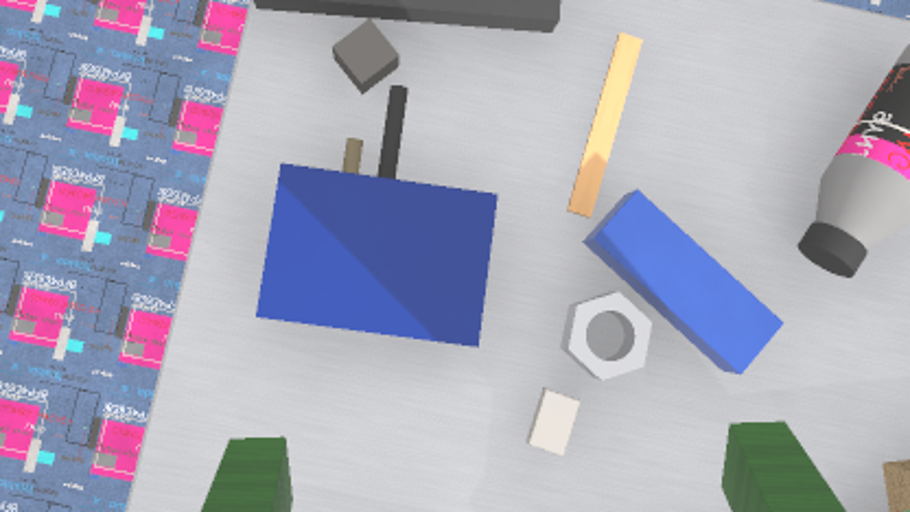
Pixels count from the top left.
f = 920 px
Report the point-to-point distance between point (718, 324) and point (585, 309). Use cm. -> 7 centimeters
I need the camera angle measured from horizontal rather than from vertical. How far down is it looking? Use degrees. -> 84°
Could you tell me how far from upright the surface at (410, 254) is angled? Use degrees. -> 90°
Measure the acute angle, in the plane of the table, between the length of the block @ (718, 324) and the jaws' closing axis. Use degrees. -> 44°
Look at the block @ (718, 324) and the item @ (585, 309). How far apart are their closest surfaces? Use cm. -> 1 centimeter
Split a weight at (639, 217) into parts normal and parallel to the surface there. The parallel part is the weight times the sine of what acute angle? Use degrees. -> 0°
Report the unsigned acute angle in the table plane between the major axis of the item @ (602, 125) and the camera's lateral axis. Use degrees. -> 73°
